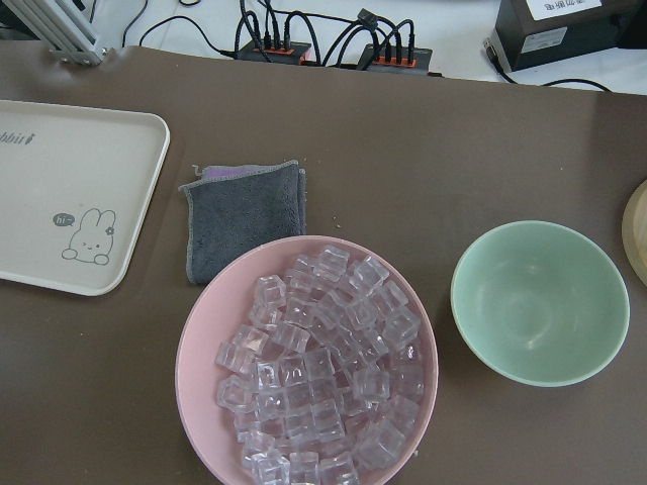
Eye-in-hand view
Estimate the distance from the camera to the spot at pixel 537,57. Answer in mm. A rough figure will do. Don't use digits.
Six hundred one millimetres.
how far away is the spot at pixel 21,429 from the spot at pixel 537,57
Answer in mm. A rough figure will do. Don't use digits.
Seven hundred thirty millimetres.
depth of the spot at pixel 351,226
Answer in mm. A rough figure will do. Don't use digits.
Four hundred eighty millimetres.
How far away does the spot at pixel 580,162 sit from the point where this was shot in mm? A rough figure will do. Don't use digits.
Four hundred sixty-three millimetres.
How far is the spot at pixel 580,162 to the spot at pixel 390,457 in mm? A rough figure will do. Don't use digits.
Three hundred thirty-eight millimetres.
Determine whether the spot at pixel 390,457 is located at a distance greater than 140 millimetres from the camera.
Yep.
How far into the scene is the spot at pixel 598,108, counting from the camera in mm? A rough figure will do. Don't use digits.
Four hundred seventy-seven millimetres.
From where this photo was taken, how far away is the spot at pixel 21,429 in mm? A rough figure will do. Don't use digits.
Four hundred sixty-five millimetres.
